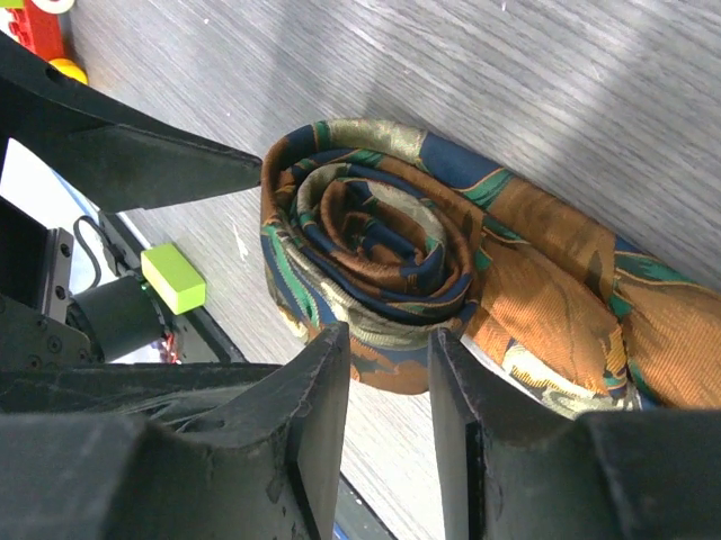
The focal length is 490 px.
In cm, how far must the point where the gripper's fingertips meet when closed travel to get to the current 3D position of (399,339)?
0.5

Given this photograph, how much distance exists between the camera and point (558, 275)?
0.15 m

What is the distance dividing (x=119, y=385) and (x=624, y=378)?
148 millimetres

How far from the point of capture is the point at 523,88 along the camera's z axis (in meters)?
0.15

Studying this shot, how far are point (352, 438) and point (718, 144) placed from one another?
25.3 centimetres

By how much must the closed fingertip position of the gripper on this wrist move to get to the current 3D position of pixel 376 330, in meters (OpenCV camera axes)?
(-0.003, -0.001, 0.001)

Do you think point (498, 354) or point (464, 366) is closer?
point (464, 366)

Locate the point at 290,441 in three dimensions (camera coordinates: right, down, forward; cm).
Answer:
(-0.9, 2.4, 6.7)

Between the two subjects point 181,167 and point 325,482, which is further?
point 181,167

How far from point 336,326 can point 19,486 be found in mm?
113

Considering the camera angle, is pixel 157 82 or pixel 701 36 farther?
pixel 157 82

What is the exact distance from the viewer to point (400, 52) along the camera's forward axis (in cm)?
17.4

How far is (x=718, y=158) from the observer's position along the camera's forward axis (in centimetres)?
11.6

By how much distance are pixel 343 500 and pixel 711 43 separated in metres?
0.34

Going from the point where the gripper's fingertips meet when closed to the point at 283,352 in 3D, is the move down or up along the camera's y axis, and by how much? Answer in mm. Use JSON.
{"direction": "down", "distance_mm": 35}

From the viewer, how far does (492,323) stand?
0.573ft

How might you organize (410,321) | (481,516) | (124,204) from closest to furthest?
(481,516) < (410,321) < (124,204)

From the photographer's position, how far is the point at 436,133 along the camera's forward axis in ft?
0.57

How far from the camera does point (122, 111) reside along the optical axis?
188mm

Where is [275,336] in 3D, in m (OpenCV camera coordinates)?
(-0.055, 0.044, 0.325)

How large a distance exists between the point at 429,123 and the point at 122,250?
0.37 meters

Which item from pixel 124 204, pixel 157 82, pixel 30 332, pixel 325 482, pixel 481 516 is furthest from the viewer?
pixel 157 82

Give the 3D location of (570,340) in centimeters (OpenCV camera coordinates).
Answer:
(6.6, 2.2, 14.7)

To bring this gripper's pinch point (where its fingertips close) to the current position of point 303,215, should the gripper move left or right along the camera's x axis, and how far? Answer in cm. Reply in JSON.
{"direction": "left", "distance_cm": 2.6}

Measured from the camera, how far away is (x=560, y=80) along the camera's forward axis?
0.14 metres

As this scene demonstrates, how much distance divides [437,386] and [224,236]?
0.25 metres

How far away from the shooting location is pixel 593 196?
5.59 inches
